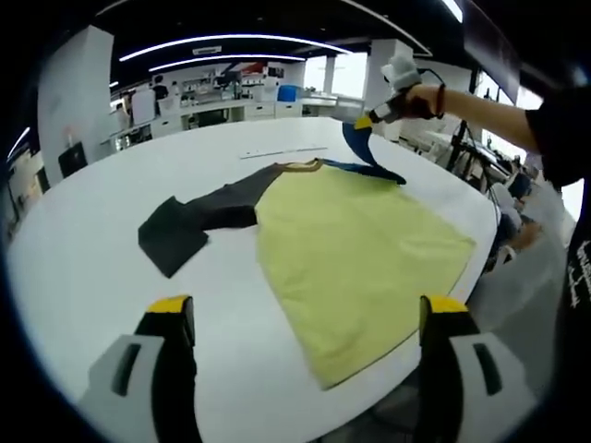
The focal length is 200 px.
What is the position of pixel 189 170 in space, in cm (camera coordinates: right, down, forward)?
(-30.7, -13.1, 44.9)

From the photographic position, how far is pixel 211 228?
280mm

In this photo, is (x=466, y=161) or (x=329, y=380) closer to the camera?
(x=329, y=380)

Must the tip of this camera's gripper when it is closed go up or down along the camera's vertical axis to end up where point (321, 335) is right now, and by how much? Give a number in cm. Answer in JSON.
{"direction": "down", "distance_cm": 6.4}

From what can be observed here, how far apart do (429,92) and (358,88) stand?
17.452ft

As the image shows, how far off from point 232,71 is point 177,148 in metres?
5.835

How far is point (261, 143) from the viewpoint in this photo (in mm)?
637

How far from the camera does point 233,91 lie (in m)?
4.237

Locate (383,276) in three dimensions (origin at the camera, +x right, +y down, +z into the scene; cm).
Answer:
(10.3, 7.4, 23.0)

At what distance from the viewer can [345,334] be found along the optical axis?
0.552 feet

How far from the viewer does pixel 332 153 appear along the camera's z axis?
0.596m

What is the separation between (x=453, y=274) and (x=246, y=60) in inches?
267.74

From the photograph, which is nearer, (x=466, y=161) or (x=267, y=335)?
(x=267, y=335)

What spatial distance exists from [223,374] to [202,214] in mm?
237

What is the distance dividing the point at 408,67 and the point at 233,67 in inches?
252.23

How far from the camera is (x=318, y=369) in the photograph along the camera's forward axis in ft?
0.455

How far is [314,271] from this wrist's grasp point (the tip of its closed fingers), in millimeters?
109

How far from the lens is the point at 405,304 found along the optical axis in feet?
0.643

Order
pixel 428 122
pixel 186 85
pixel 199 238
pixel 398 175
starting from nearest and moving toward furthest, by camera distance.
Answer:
pixel 199 238
pixel 398 175
pixel 428 122
pixel 186 85

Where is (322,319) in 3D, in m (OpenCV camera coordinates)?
(0.019, 0.104, 0.181)

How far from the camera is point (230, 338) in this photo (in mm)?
156

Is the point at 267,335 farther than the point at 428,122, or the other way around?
the point at 428,122

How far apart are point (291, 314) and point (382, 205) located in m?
0.275

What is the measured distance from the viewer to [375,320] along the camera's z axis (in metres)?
0.181

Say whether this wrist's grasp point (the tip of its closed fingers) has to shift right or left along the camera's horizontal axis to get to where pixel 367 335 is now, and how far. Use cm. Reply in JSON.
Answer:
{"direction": "right", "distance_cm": 6.8}

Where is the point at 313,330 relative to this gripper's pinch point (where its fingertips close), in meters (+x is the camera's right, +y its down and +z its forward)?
(0.012, 0.060, 0.047)

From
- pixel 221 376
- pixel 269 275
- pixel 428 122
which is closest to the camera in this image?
pixel 221 376
